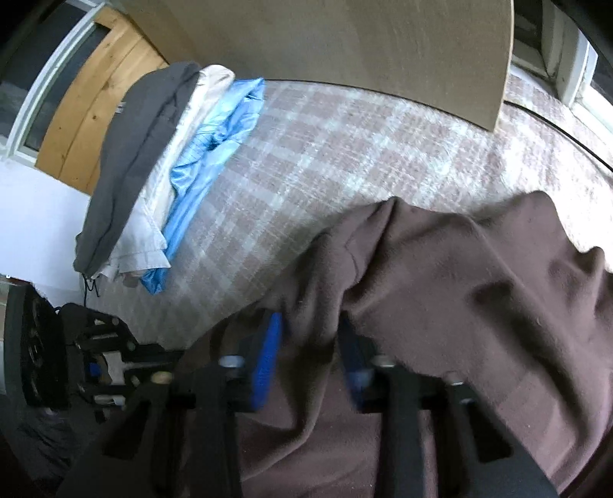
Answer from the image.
The spot at (340, 72) — depth (inches)? Round it. Digits only.

7

The spot at (107, 217) — depth (inches)? Round it. Digits only.

6

The spot at (412, 174) — depth (inches)? Round it. Digits only.

5

The spot at (315, 69) — depth (inches)? Round it. Digits only.

7

